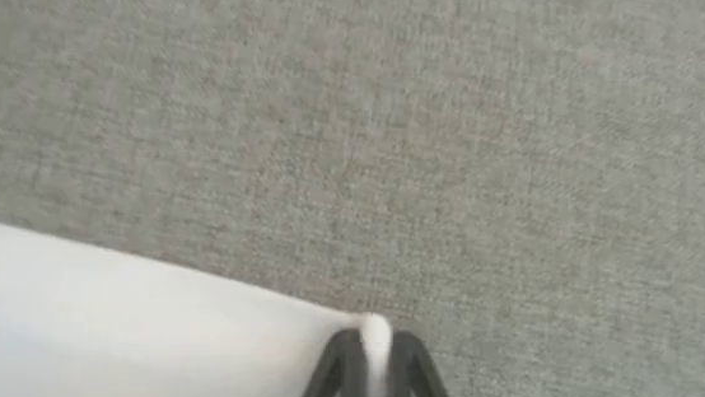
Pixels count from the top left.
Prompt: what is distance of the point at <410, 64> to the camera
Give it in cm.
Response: 10.8

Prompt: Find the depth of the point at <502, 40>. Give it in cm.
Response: 11.1

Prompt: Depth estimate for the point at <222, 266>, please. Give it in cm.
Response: 9.8

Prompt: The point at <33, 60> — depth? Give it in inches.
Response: 4.2

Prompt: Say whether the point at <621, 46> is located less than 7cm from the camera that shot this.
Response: no

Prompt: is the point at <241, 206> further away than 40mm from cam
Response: yes

